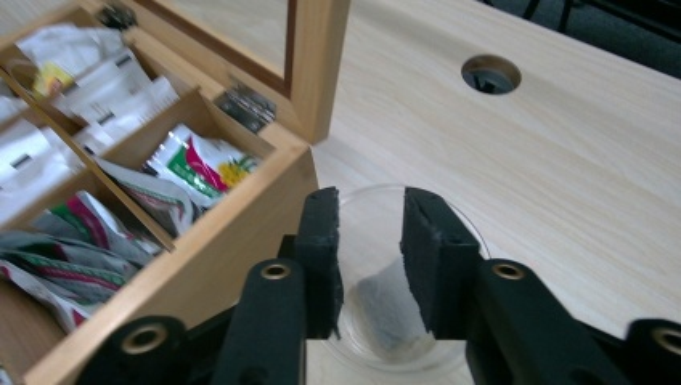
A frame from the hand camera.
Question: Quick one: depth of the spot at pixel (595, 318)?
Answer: Approximately 7.8in

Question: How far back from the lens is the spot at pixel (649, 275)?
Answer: Approximately 8.3in

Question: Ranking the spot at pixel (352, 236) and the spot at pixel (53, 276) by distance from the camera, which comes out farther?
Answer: The spot at pixel (352, 236)

